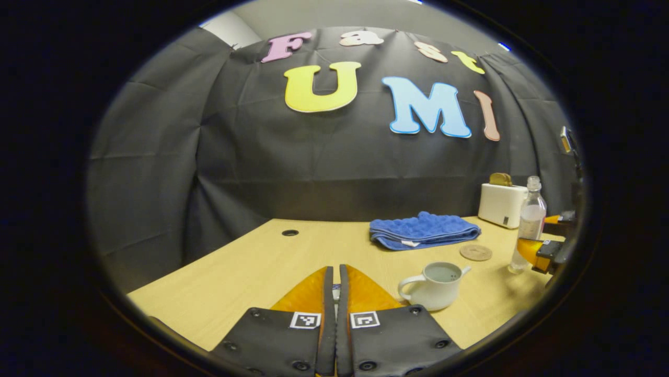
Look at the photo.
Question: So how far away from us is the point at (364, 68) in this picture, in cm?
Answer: 54.5 centimetres

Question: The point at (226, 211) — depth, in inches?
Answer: 26.1 inches

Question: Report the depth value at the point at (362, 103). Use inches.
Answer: 22.4 inches

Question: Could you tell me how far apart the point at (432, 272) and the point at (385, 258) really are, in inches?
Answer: 7.0 inches

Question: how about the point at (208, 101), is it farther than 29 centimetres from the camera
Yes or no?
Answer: yes

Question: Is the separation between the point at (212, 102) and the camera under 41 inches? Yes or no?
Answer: yes

